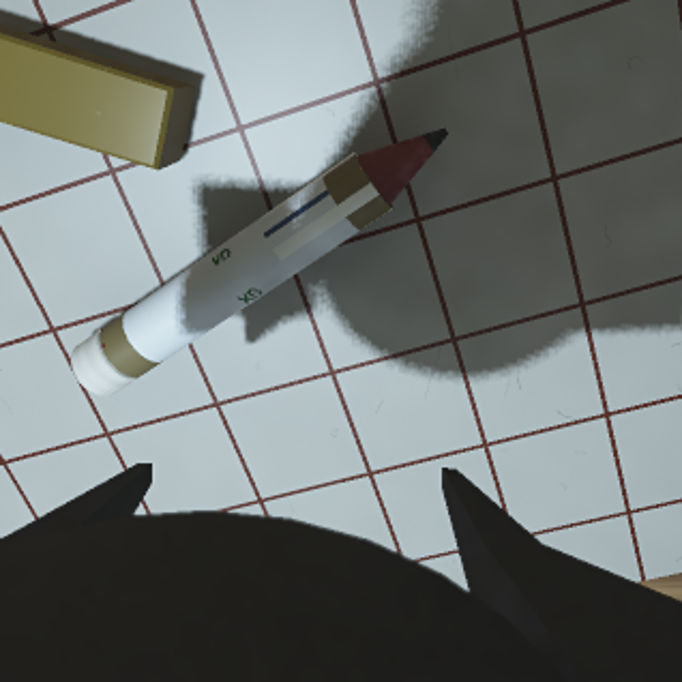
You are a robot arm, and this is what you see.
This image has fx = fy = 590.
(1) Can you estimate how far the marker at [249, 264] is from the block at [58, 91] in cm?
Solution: 6.4cm
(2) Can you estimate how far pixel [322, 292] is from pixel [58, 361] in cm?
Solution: 9.2cm
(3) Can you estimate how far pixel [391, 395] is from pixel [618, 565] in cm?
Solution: 10.8cm
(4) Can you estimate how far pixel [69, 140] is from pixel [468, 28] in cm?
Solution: 10.9cm
